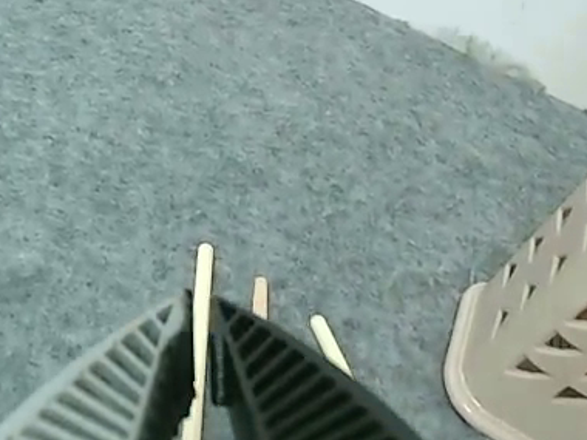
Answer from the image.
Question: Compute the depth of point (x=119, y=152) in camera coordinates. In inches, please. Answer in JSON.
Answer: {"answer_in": 10.6}

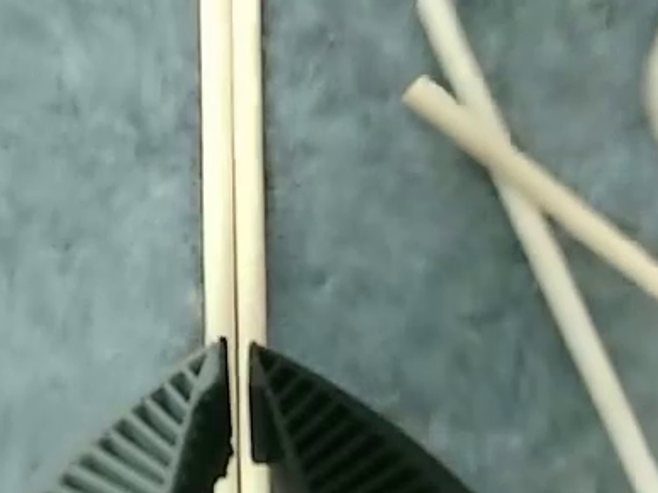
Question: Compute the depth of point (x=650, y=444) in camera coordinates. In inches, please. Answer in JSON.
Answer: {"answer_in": 6.2}

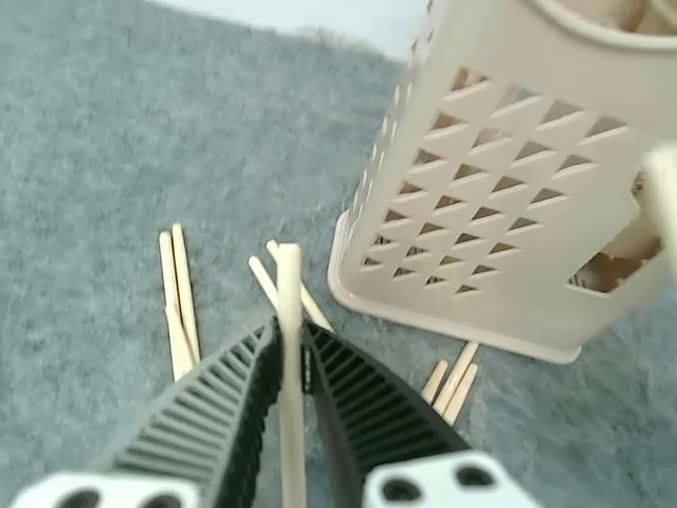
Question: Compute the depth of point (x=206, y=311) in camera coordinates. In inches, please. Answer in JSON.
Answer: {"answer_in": 9.0}

